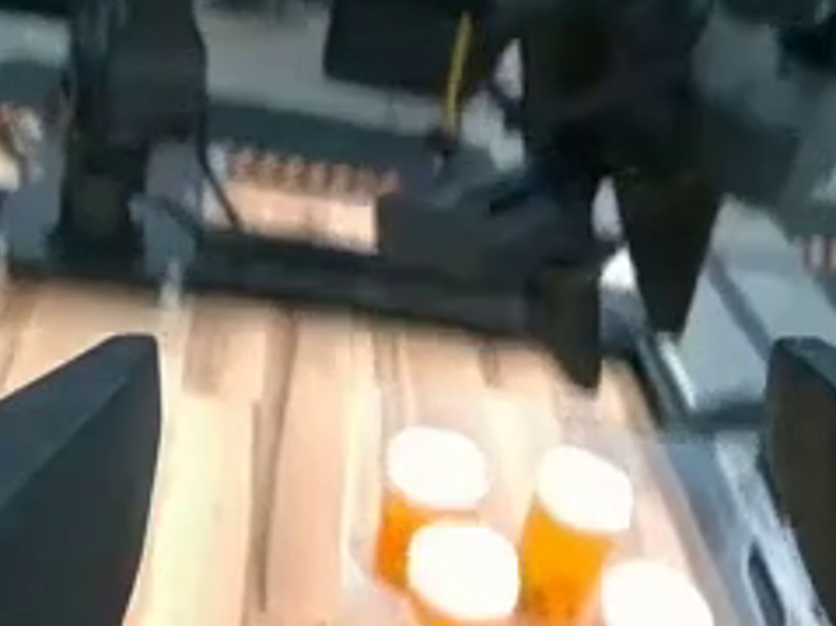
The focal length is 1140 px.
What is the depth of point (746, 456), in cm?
67.4
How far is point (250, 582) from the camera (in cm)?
51.9
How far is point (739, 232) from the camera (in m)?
3.174
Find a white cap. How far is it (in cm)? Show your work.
Location: (459, 550)
Endpoints: (407, 575), (515, 575)
Size in the image = 515 - 407 = 108 px
True size ≈ 4.5 cm
Distance = focal length · true size / size in the image = 1140 · 4.5 / 108 = 47.5 cm
